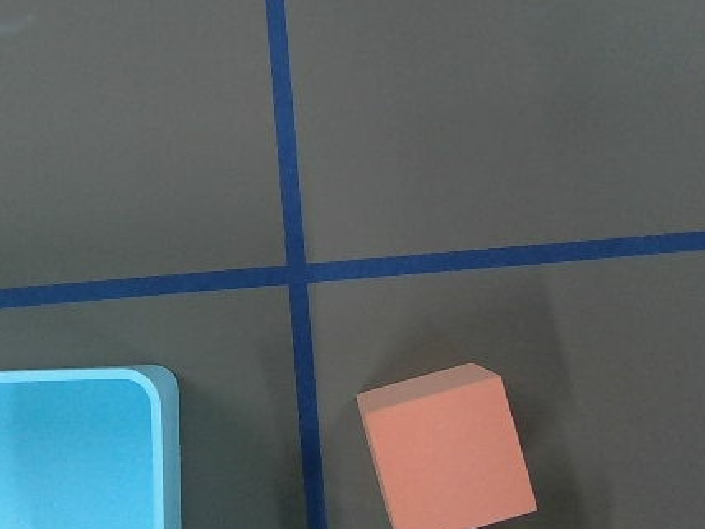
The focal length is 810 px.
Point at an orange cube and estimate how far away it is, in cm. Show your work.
Pixel: (442, 436)
Opposite edges: (377, 472), (515, 433)
Apparent size = sqrt((515 - 377)^2 + (472 - 433)^2) = 143 px
True size: about 6.1 cm
Depth = focal length * true size / apparent size = 810 * 6.1 / 143 = 34.6 cm
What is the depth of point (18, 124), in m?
0.417
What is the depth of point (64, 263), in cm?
41.1
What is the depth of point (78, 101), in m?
0.418
